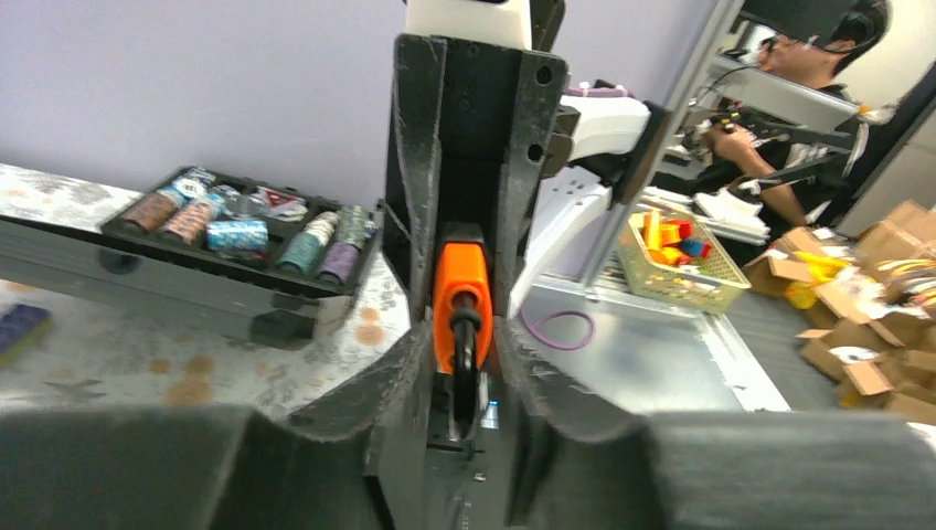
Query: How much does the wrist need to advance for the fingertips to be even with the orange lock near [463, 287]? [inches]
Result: 0.5 in
